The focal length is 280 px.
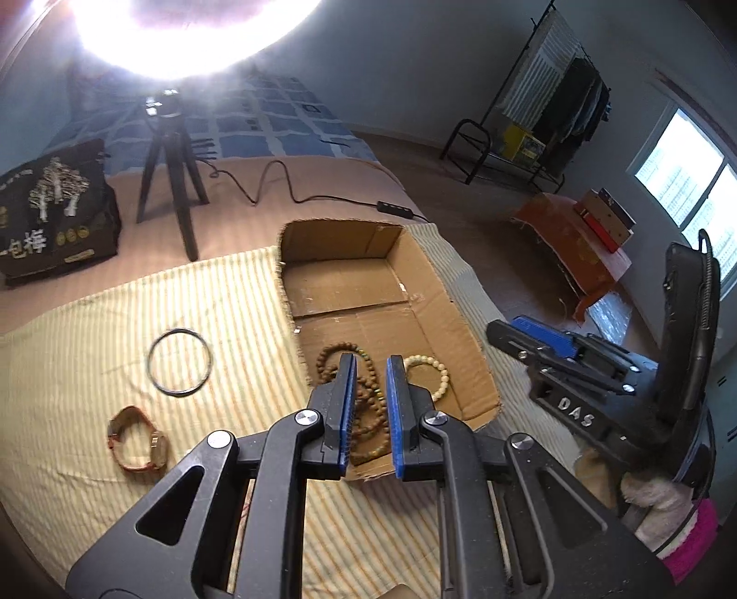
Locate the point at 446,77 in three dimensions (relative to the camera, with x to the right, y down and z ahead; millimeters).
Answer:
(536, -1469, 1496)

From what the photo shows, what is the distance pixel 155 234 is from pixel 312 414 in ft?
1.211

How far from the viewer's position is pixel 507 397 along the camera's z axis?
0.329m

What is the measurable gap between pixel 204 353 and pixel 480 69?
2.304m

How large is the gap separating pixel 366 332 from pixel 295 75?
1.543 metres

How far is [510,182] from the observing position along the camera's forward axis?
221.4 centimetres

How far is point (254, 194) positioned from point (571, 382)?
462 mm

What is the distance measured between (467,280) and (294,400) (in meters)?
0.329

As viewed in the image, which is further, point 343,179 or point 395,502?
point 343,179

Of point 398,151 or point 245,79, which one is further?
point 398,151

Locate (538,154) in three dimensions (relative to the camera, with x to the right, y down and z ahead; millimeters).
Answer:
(1393, -1114, 1830)

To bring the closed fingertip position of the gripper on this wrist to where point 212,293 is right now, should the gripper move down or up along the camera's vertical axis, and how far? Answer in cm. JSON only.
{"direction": "up", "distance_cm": 3.1}

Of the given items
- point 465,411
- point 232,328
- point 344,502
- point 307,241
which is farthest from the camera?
point 307,241

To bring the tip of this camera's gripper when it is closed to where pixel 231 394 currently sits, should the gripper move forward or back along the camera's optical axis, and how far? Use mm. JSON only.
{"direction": "forward", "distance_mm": 94}

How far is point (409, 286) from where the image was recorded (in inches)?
14.41

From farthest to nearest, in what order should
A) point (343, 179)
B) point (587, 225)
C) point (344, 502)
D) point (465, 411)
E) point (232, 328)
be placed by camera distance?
1. point (587, 225)
2. point (343, 179)
3. point (465, 411)
4. point (232, 328)
5. point (344, 502)

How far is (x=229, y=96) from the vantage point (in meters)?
0.721

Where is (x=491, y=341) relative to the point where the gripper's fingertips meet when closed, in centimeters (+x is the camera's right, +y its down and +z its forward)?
(8.6, 0.1, 5.2)

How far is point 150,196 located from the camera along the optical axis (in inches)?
13.12

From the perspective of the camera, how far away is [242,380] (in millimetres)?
237

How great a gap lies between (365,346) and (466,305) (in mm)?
186

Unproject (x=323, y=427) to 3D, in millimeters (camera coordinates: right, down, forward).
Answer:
(-13, 40, 75)

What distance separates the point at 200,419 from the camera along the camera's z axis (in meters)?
0.199

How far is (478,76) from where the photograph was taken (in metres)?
1.543

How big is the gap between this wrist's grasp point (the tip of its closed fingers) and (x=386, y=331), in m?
0.198

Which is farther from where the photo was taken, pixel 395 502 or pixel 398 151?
pixel 398 151

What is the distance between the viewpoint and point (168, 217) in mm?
325
